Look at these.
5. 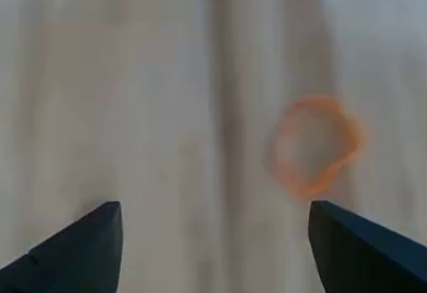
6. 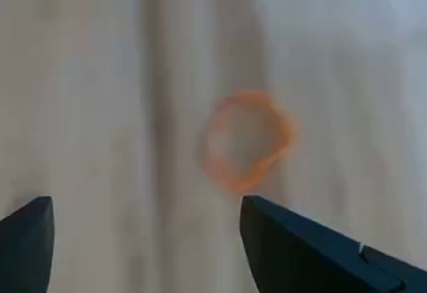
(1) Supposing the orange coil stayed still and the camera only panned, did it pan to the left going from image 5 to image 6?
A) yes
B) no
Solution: B) no
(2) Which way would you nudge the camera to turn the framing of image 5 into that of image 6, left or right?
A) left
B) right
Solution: B) right
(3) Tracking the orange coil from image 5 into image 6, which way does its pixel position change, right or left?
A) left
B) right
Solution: A) left
